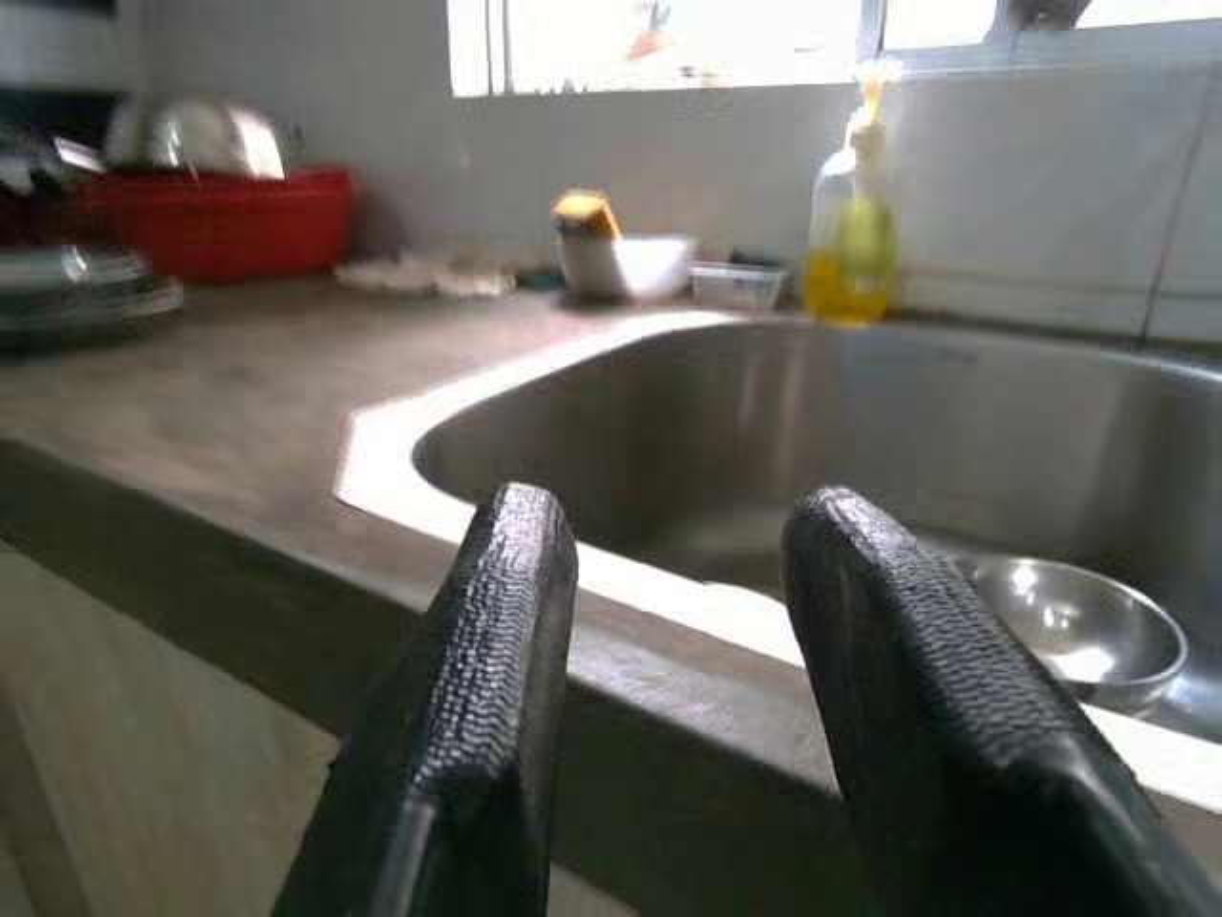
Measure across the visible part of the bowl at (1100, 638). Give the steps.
Physical span ≈ 14.1 cm
Edge pixels: (991, 554), (1165, 688)
Span in pixels = sqrt((1165 - 991)^2 + (688 - 554)^2) = 220 px
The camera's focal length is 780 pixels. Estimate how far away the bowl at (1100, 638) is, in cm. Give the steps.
Distance from the camera = focal length * physical span / span in pixels = 780 * 14.1 / 220 = 50.0 cm
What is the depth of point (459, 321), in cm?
63.6
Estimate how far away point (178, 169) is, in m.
0.795
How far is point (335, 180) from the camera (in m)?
0.854
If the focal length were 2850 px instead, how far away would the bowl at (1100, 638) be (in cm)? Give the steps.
Distance from the camera = focal length * physical span / span in pixels = 2850 * 14.1 / 220 = 182.7 cm
